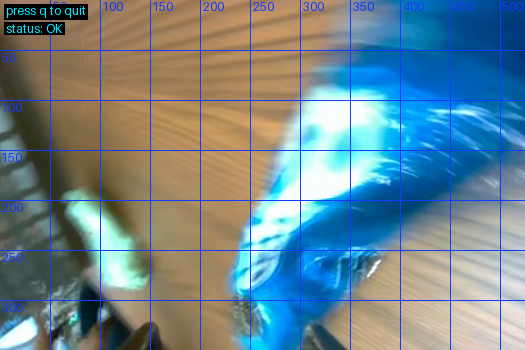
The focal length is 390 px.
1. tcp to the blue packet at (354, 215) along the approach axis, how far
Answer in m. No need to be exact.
0.04
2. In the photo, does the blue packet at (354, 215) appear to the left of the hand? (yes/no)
No
